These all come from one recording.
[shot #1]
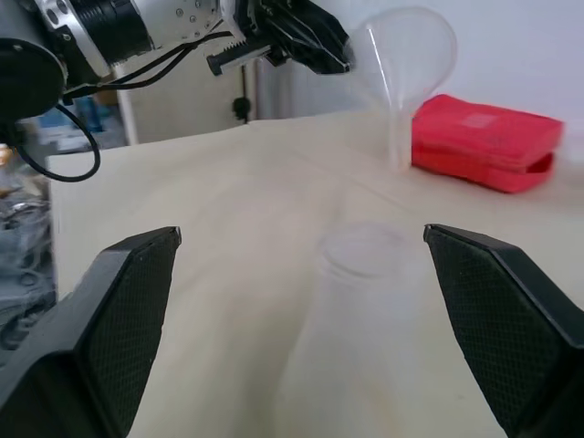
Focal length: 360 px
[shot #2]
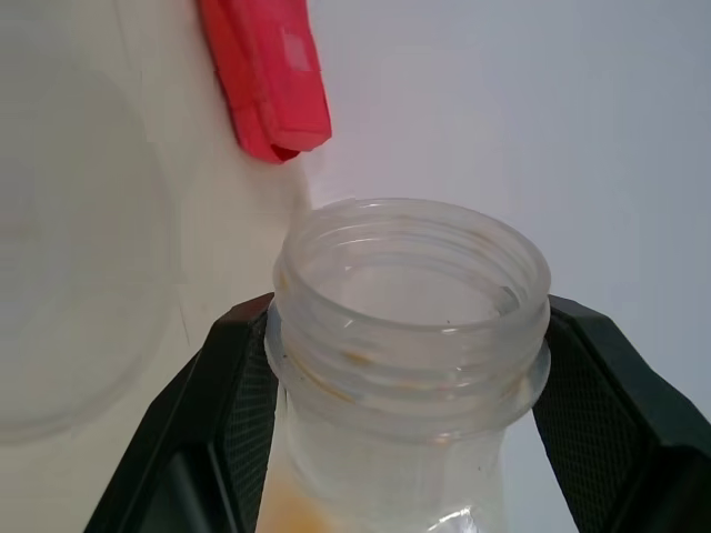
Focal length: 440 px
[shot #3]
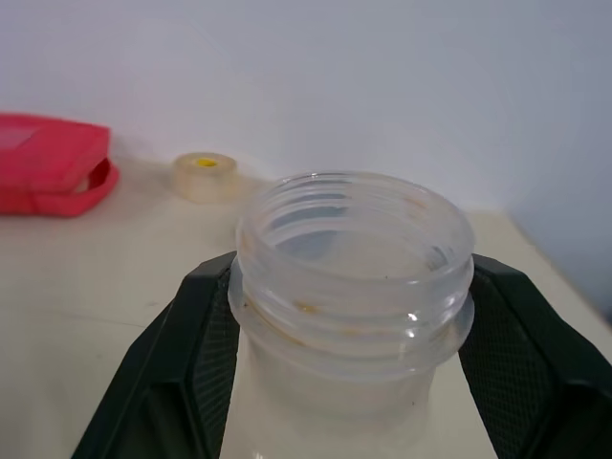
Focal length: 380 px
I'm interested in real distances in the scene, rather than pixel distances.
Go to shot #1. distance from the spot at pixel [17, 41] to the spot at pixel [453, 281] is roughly 11 in
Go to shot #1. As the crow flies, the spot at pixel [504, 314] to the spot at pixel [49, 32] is 12 in.
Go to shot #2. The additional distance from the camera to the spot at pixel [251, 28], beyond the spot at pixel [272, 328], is 14 in.
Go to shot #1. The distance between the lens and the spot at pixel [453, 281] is 3 in.
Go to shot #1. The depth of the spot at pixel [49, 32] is 10 in.
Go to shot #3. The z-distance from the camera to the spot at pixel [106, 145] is 22 in.
